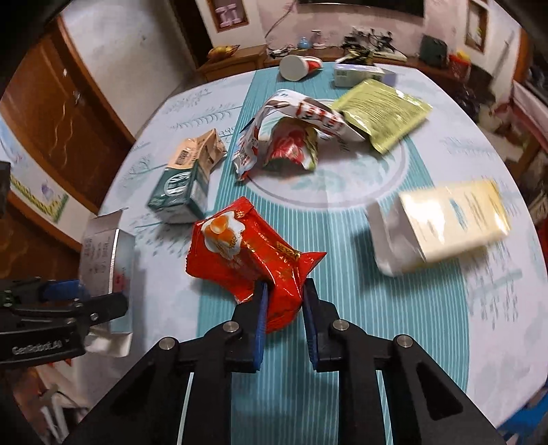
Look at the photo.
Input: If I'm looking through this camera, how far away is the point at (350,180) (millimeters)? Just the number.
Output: 192
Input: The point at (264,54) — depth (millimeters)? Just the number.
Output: 1220
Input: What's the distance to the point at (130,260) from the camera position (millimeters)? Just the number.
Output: 141
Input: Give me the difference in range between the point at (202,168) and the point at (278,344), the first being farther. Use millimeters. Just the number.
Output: 63
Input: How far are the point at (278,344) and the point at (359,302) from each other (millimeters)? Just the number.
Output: 67
